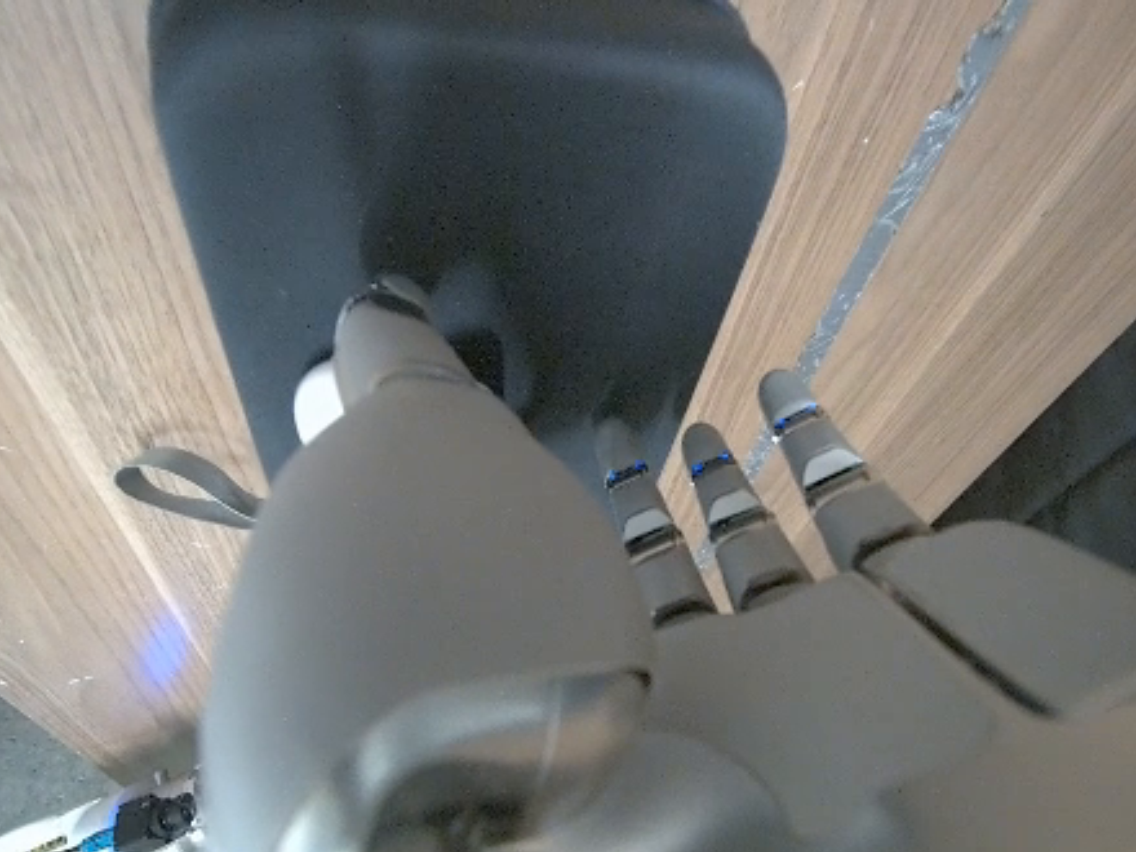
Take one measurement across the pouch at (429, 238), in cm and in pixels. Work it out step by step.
Physical size ≈ 13.9 cm
Opposite edges: (189, 238), (752, 238)
Size in the image = 752 − 189 = 563 px
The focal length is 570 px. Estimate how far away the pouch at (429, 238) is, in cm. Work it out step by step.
Depth = focal length × physical size ÷ size in the image = 570 × 13.9 ÷ 563 = 14.1 cm
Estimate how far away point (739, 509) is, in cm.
11.5
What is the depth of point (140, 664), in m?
0.363
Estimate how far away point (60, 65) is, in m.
0.153
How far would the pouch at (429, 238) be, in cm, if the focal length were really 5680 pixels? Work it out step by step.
Depth = focal length × physical size ÷ size in the image = 5680 × 13.9 ÷ 563 = 140.2 cm
